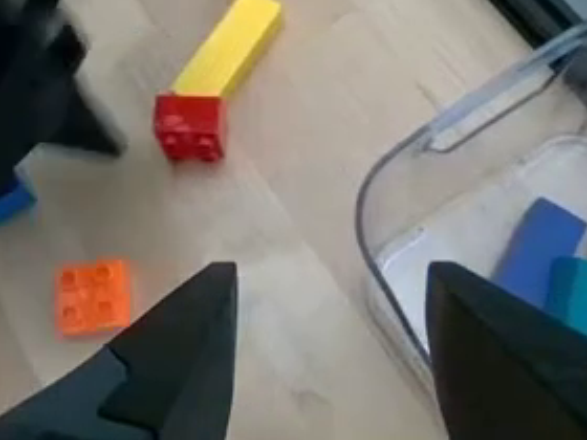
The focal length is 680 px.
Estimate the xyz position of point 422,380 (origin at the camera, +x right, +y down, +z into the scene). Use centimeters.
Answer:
(5.8, 7.2, 31.5)

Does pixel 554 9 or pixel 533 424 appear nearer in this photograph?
pixel 533 424

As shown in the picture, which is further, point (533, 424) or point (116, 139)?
point (116, 139)

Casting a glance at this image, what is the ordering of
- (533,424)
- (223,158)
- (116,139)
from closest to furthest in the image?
(533,424)
(116,139)
(223,158)

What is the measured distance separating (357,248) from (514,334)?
9.90 inches

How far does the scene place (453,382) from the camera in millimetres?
95

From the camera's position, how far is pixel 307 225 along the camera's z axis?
1.101 ft

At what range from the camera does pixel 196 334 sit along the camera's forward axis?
79 millimetres

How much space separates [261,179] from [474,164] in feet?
0.35

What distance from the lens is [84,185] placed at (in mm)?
342

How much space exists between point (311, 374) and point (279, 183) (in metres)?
0.09

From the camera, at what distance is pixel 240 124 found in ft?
1.15

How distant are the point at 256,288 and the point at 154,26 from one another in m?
0.16

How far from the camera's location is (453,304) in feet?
0.30

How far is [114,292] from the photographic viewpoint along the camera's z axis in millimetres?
307

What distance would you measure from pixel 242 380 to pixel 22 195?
0.14m

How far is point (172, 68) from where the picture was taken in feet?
1.18

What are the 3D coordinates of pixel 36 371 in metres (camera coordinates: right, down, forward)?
(-0.120, 0.070, 0.317)

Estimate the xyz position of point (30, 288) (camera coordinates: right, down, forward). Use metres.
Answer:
(-0.128, 0.033, 0.328)

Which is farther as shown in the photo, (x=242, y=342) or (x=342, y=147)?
(x=342, y=147)

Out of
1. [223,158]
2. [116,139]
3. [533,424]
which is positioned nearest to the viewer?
[533,424]

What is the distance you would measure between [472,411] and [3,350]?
284 millimetres

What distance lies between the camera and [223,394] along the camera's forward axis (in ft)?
0.30
